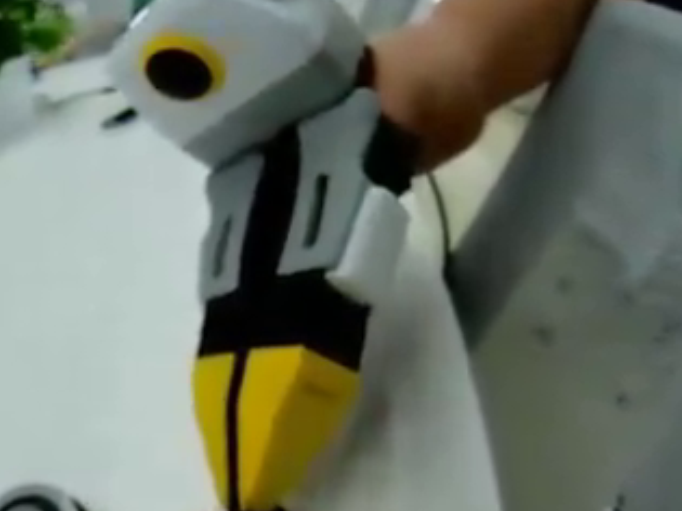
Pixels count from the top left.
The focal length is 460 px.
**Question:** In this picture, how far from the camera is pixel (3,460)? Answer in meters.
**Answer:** 0.136

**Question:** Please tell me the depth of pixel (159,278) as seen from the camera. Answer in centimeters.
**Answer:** 24.8

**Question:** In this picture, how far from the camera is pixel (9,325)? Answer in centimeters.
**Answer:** 20.8

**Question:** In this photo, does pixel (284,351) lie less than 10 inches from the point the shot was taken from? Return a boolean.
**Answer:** True

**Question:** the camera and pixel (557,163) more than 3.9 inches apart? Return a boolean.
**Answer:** True

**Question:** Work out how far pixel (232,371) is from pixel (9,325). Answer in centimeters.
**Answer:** 17.1

